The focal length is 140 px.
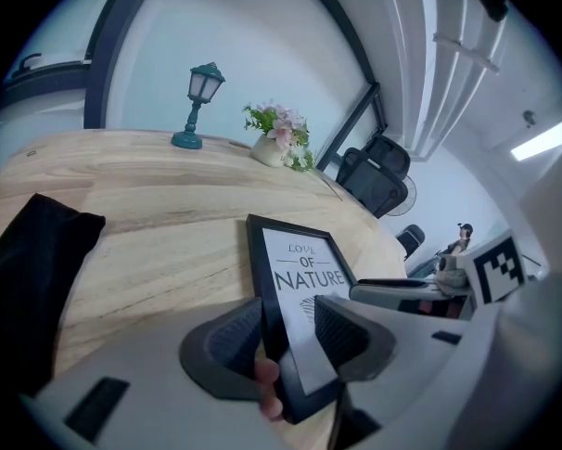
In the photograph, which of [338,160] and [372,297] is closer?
[372,297]

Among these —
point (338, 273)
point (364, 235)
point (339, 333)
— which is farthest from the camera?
point (364, 235)

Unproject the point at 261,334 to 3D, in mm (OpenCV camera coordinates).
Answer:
(-18, 95, 102)

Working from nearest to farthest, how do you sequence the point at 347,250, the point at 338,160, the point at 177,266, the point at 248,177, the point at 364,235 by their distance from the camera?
1. the point at 177,266
2. the point at 347,250
3. the point at 248,177
4. the point at 364,235
5. the point at 338,160

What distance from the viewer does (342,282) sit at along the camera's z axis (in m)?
0.172

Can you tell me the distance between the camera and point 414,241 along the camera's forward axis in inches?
75.63

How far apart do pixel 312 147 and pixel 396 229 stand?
2384mm

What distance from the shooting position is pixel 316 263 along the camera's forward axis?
0.176m

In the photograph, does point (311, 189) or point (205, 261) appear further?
point (311, 189)

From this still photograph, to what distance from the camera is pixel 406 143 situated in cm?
175.8

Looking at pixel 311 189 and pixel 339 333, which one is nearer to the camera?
pixel 339 333

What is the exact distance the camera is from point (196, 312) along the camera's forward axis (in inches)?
3.28

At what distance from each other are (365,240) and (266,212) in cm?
30.8

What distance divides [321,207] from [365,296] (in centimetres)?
26.7

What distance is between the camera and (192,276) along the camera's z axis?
0.101 m

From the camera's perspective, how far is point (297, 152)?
50.1 centimetres

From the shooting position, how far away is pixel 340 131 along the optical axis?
114.8 centimetres

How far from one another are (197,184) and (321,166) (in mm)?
1400

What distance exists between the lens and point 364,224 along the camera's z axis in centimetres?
48.5

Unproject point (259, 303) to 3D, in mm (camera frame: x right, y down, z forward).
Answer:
(-18, 62, 100)

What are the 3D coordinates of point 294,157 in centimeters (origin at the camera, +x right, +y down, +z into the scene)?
(5.0, -26.2, 50.5)

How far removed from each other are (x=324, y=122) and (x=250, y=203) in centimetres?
126.2

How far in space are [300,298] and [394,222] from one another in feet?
10.114
